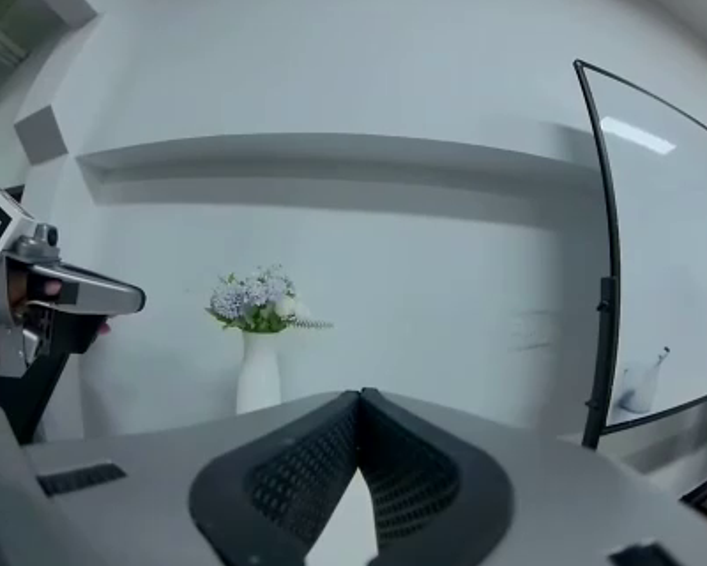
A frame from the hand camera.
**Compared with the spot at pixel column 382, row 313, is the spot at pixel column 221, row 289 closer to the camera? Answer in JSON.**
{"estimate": true}

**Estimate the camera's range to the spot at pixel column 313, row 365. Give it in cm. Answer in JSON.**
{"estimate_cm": 75.0}

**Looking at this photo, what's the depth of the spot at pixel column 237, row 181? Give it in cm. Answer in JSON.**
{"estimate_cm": 78.4}

